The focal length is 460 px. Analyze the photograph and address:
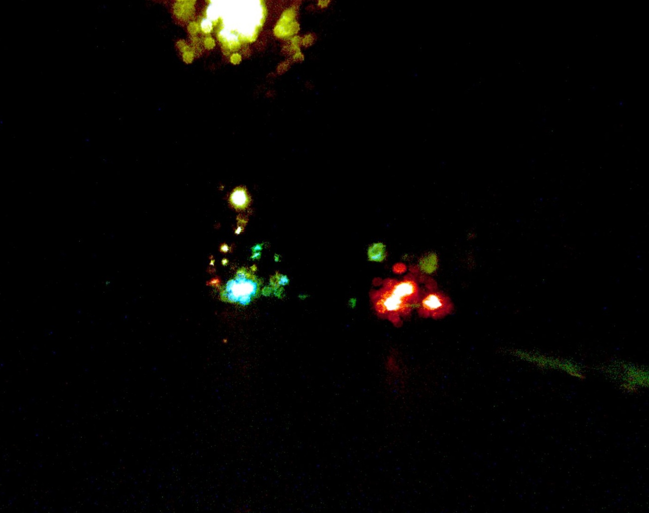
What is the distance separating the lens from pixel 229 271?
132 feet

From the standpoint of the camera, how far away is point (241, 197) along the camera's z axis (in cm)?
3759

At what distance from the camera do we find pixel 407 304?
551 inches

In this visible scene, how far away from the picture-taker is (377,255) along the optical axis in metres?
25.8

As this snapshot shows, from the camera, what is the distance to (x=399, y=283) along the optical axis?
2463 centimetres

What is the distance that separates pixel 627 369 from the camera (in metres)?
6.06

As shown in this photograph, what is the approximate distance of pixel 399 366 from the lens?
9.03 metres

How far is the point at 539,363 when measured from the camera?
7.12 m

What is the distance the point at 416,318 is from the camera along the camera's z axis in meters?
13.8
